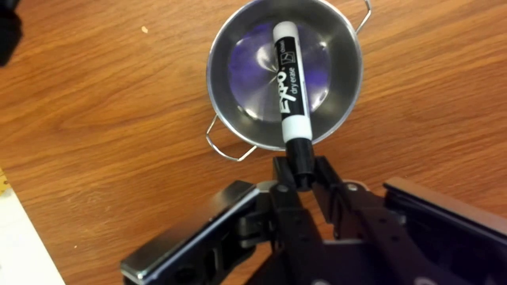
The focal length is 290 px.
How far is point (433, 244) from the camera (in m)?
0.106
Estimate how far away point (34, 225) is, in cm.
30.1
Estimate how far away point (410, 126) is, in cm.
25.1
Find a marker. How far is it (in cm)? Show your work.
Pixel: (294, 109)
Opposite edges: (279, 107), (308, 104)
Apparent size = √((308 − 279)² + (107 − 104)²) = 29 px
Actual size ≈ 1.7 cm
Depth = focal length × actual size / apparent size = 290 × 1.7 / 29 = 17.0 cm
